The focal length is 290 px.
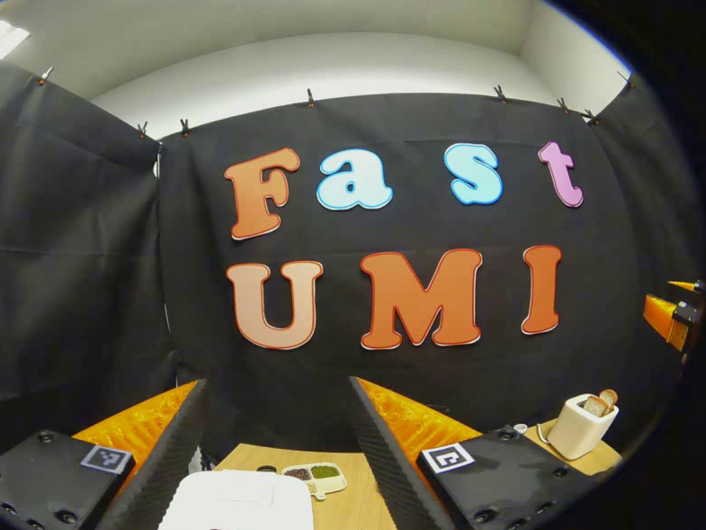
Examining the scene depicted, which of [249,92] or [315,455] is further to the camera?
[249,92]

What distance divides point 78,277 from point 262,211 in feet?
2.093

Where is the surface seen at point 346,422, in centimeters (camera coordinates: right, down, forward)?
(1.5, 56.7, 80.0)

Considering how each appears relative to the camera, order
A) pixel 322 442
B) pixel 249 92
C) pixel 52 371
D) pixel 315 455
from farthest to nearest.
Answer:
pixel 249 92 > pixel 322 442 > pixel 315 455 > pixel 52 371

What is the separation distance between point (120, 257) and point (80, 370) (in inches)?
17.54

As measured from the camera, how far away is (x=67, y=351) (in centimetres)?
42.4

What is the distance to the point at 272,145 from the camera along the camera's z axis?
93.5 centimetres

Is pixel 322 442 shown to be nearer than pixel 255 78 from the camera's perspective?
Yes

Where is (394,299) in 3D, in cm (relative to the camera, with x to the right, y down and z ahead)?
(12.1, 10.9, 81.3)

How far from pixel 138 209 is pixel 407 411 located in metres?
1.125

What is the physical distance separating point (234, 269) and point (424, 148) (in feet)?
2.582

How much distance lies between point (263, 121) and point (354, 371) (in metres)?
1.058

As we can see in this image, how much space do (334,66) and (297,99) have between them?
31.8cm

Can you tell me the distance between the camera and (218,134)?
976 millimetres

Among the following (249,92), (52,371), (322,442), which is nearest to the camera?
(52,371)

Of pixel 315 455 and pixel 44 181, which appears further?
pixel 315 455

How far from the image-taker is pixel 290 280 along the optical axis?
2.861ft

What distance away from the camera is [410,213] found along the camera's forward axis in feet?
2.733

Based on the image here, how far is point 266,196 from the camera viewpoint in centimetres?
91.4

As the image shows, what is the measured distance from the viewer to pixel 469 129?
2.744 ft

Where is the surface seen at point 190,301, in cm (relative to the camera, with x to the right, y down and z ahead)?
(-59.2, 15.9, 92.7)

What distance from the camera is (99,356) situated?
0.542 meters

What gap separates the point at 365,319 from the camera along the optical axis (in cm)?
82.4
